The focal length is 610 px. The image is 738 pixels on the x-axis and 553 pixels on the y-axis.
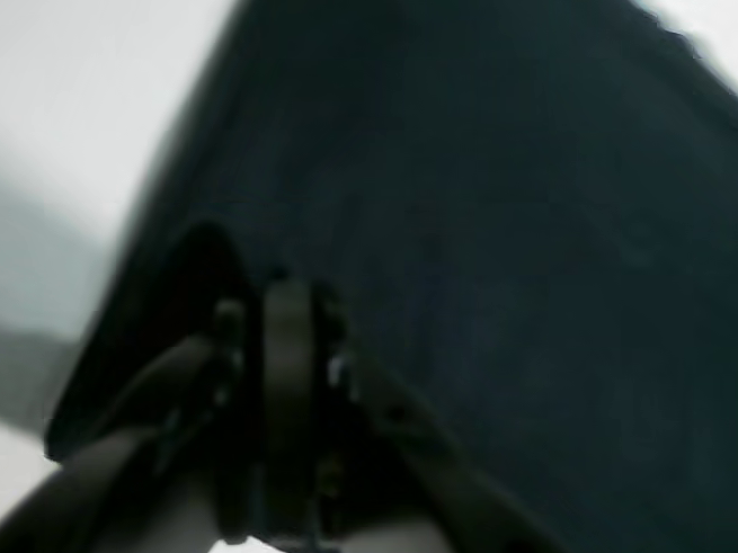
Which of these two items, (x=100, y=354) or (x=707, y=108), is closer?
(x=100, y=354)

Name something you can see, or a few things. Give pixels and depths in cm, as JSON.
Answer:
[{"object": "cloth", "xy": [553, 230], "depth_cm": 28.5}]

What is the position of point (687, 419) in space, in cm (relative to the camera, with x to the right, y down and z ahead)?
(14.2, 6.6, 29.7)

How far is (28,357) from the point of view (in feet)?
0.513

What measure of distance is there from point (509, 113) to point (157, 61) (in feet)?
0.519

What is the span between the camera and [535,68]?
0.311m

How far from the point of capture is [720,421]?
1.015ft

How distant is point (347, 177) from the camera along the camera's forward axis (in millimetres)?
233

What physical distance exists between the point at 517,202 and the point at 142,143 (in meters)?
0.159

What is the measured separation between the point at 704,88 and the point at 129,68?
0.329m

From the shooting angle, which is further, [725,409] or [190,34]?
[725,409]

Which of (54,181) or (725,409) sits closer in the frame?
(54,181)

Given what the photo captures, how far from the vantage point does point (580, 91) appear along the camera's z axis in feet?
1.063

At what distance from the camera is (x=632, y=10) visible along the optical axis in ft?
1.225

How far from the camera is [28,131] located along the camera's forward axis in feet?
0.577

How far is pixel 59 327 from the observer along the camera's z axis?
163mm

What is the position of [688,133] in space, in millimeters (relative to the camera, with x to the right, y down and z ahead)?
(168, -75, 365)

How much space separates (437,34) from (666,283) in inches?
6.23
